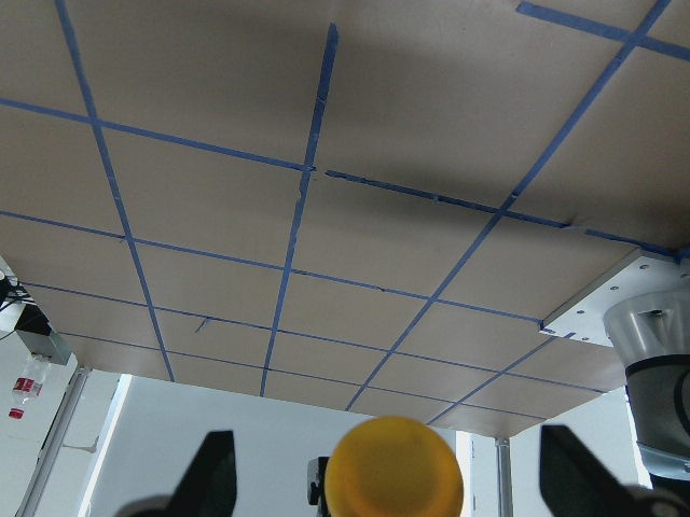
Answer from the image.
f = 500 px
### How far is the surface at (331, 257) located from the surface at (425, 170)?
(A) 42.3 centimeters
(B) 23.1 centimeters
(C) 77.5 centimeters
B

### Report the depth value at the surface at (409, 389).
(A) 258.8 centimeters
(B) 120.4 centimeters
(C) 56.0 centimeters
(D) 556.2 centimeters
B

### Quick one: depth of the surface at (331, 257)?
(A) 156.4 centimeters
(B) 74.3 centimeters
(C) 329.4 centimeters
B

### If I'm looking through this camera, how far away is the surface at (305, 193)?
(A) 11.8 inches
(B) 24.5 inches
B

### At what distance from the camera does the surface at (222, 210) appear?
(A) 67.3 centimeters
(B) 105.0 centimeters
A

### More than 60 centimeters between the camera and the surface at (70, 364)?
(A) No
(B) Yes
B

